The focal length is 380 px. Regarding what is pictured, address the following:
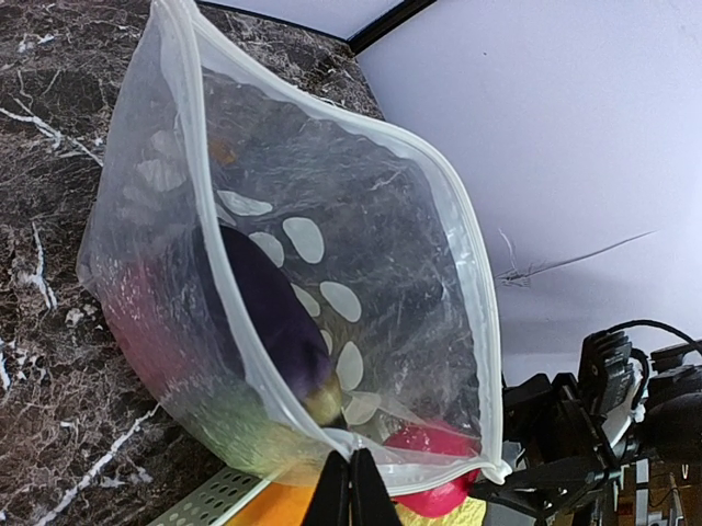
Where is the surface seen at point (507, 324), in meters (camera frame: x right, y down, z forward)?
(0.348, 0.127, 0.731)

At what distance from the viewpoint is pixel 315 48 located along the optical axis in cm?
59.4

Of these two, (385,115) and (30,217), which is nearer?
(30,217)

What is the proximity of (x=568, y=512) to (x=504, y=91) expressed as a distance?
2.212 ft

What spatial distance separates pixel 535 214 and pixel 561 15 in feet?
1.28

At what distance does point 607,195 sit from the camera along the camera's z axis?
1.816ft

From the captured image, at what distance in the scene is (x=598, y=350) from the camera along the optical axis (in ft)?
0.60

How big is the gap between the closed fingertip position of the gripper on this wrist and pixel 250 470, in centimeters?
18.4

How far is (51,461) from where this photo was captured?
18.8 centimetres

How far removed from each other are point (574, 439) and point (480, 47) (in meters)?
0.69

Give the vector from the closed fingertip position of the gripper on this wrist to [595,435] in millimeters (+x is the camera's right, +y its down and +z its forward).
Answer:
(174, 65, 110)

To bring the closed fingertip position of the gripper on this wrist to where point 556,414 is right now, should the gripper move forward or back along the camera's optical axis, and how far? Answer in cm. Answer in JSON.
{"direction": "forward", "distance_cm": 14.0}

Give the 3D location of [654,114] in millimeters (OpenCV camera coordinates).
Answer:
(543, -260, 458)

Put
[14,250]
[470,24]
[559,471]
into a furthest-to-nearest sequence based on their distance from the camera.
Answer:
[470,24], [14,250], [559,471]

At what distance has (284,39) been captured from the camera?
1.759 feet

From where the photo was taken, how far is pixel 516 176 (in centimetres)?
65.0

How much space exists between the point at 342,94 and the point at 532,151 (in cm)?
36.3

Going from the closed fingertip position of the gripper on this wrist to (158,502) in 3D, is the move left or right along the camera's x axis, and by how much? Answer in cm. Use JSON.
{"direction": "left", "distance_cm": 14.9}

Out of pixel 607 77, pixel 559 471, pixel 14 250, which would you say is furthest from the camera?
pixel 607 77

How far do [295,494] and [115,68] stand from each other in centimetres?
42.9

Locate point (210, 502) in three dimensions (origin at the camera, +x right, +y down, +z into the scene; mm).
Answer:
(-97, 175, 227)

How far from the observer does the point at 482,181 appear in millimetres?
693

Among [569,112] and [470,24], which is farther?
[470,24]

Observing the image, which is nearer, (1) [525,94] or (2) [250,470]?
(2) [250,470]

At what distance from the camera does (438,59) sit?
673 mm

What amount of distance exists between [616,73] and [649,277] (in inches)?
14.68

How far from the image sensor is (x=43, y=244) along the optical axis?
0.23 meters
